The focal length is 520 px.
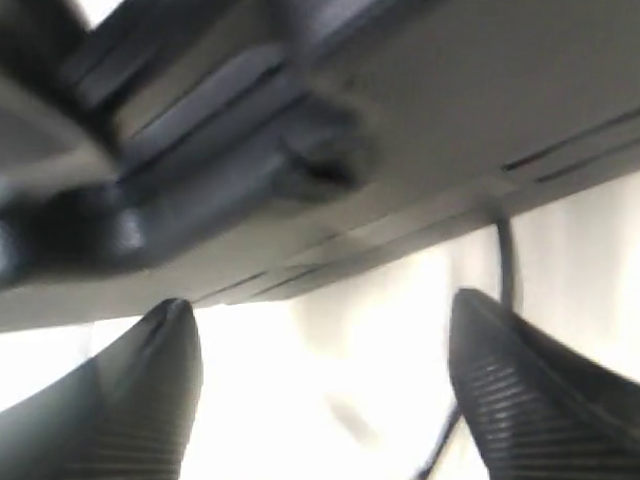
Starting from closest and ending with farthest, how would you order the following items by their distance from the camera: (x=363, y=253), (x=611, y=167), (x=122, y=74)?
(x=122, y=74)
(x=611, y=167)
(x=363, y=253)

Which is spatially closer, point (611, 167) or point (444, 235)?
point (611, 167)

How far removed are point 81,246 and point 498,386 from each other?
0.426ft

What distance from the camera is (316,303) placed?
0.338 meters

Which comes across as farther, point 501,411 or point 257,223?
point 257,223

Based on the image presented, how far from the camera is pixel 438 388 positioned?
11.18 inches

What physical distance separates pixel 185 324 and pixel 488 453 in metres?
0.064

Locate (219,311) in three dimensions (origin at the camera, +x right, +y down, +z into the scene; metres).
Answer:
(-0.075, 0.054, 0.391)

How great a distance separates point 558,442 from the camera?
0.070 meters

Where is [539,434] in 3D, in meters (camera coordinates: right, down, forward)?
(0.031, 0.027, 0.076)

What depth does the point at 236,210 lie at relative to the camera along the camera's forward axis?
0.481 ft

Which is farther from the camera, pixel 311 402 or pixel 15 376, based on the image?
pixel 15 376

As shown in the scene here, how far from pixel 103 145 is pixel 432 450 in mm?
236

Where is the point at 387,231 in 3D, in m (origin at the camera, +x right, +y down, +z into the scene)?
(0.029, -0.004, 0.225)

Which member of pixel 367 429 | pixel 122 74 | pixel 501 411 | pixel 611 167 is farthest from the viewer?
pixel 367 429

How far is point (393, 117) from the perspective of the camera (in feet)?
0.376

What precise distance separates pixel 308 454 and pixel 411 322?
11.0 centimetres

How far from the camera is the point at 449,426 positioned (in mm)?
278

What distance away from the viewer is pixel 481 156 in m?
0.158

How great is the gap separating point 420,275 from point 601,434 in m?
0.235

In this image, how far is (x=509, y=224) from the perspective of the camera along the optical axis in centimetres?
26.9

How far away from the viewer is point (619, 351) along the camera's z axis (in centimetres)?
23.5

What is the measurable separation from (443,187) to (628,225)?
11.2cm
